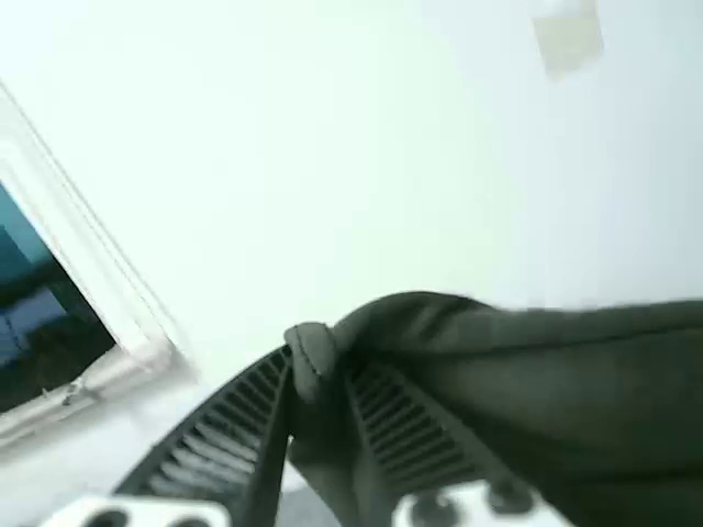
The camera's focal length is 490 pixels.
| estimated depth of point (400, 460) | 8.8 centimeters |
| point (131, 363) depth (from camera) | 60.3 centimeters |
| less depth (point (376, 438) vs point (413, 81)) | point (376, 438) |
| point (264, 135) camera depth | 52.3 centimeters |
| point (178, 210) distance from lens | 55.1 centimeters |
